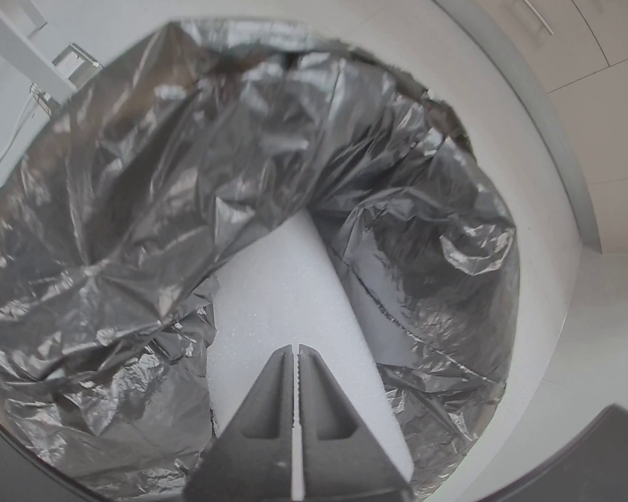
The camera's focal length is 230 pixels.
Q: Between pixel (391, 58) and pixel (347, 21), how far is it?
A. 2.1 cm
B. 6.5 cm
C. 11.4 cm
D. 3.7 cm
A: C. 11.4 cm
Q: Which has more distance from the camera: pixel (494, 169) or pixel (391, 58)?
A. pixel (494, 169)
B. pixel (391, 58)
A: A. pixel (494, 169)
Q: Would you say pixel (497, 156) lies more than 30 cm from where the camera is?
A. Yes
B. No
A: A. Yes
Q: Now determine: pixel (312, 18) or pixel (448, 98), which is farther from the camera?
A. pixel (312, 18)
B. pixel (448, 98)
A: B. pixel (448, 98)
